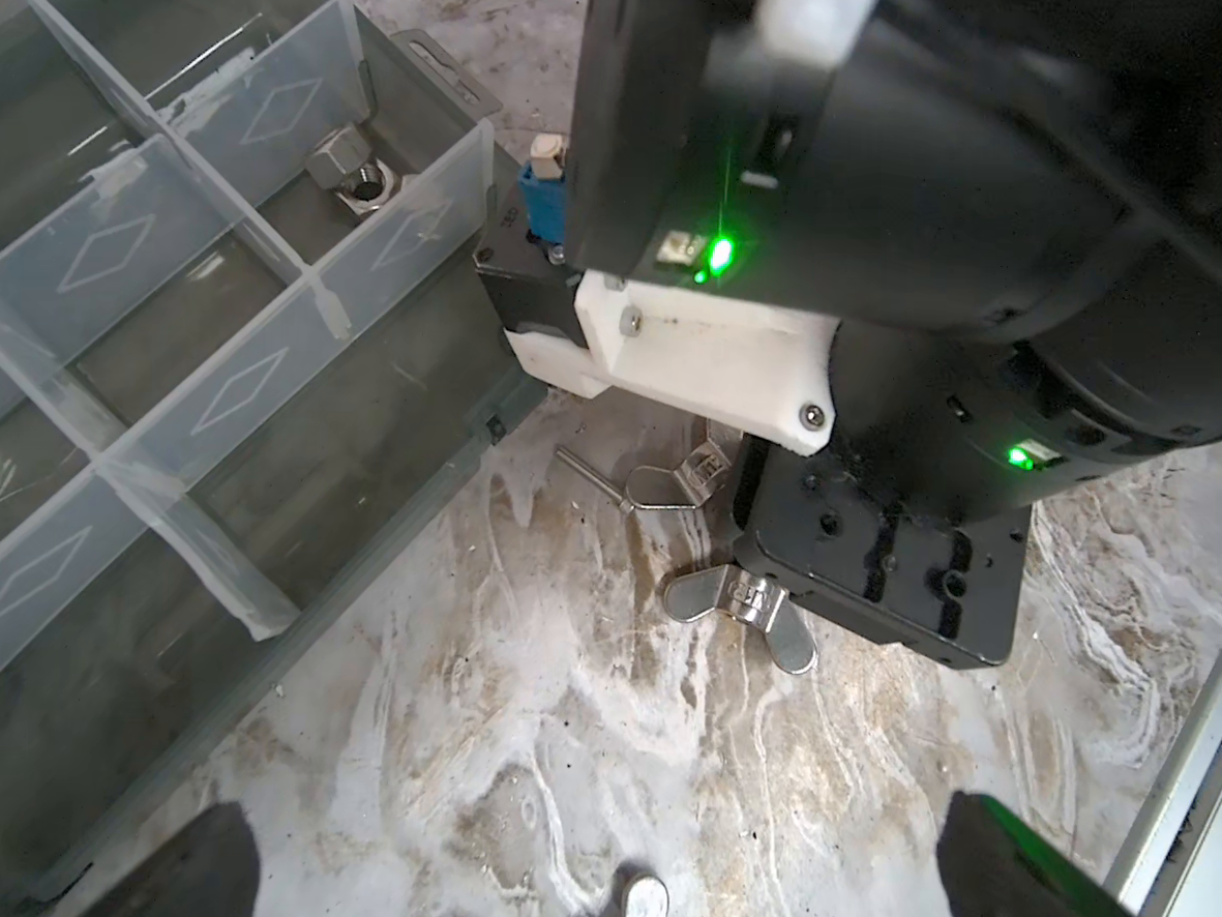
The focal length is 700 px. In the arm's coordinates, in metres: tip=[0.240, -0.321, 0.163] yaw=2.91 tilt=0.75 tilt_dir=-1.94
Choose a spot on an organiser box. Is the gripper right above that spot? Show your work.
Organiser box: at (396, 420)
Spot straight below the gripper: (540, 733)
Gap right in the image: about -0.056 m
Gap up in the image: about 0.102 m
Image right, in the arm's axes = (cos(yaw), sin(yaw)) = (cos(2.91), sin(2.91)) = (-0.973, 0.230)
Image up, in the arm's axes = (-sin(yaw), cos(yaw)) = (-0.230, -0.973)
Move = gap right * image right + gap up * image up = -0.056 * (-0.973, 0.230) + 0.102 * (-0.230, -0.973) = (0.031, -0.112) m
Goal = tip + move = (0.240, -0.321) + (0.031, -0.112) = (0.271, -0.433) m
Distance to move = sqrt(0.031^2 + (-0.112)^2) = 0.116 m
Lined up (within 0.02 m)? 0.116 >= 0.02, so no
